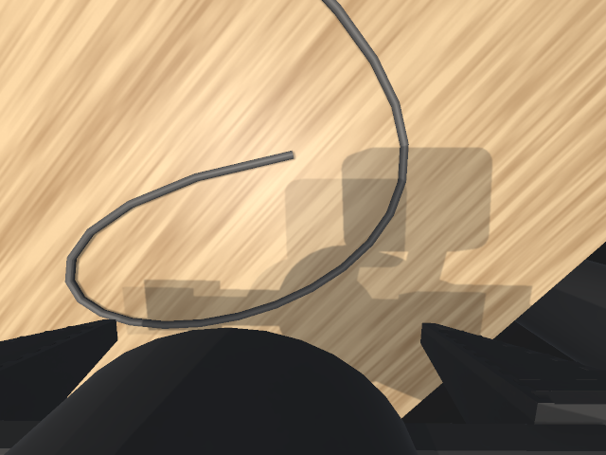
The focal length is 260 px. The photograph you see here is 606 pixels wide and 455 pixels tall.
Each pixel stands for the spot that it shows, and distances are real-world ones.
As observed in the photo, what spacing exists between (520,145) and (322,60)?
9.9 centimetres

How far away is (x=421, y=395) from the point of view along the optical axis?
14.4 cm

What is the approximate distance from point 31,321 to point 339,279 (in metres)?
0.162

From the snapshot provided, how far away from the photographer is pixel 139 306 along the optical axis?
0.136 m

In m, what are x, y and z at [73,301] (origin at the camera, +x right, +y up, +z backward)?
(-0.118, -0.038, -0.135)

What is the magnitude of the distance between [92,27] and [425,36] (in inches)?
5.69

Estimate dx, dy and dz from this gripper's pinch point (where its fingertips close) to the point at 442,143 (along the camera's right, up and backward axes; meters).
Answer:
(0.076, 0.076, -0.028)

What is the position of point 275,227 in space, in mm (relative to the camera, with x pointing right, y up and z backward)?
(-14, 0, -128)

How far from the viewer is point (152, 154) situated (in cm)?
12.3

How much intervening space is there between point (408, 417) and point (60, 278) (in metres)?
1.226

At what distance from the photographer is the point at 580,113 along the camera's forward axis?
11.9 centimetres

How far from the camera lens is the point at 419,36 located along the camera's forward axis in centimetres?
11.4

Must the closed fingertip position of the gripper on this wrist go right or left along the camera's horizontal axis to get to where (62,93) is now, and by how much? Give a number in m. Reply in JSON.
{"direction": "left", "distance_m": 0.097}

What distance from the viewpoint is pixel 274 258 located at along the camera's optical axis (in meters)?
0.131

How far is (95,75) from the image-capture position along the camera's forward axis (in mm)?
117

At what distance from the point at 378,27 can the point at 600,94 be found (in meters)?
0.104

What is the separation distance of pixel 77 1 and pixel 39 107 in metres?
0.049

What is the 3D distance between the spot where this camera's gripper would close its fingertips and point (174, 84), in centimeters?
11.3

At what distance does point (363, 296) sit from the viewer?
0.134 metres

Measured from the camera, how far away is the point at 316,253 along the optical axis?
0.130 metres

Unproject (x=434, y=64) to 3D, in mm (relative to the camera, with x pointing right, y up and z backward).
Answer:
(58, 72, -116)
